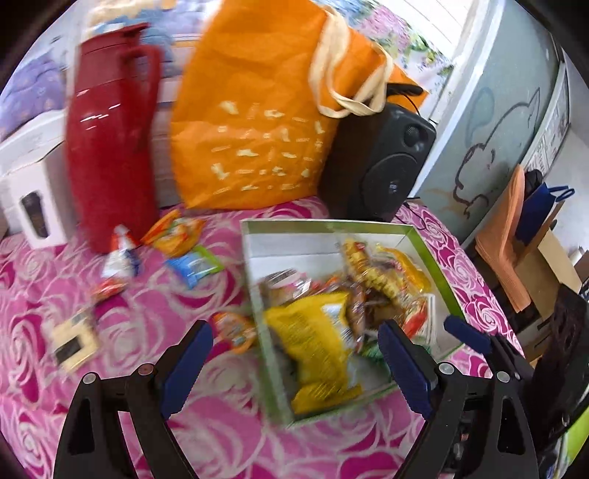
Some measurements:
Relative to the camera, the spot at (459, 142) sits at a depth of 18 inches.
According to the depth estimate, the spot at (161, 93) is 8 inches from the camera.
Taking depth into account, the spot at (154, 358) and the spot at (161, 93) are 13 inches apart.
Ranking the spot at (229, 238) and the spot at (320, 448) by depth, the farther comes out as the spot at (229, 238).
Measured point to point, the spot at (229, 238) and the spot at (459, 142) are 26 inches apart.
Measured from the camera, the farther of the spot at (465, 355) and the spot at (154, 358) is the spot at (465, 355).
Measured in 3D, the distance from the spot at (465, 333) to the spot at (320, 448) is 7 inches.
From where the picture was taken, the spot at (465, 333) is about 6 inches away.
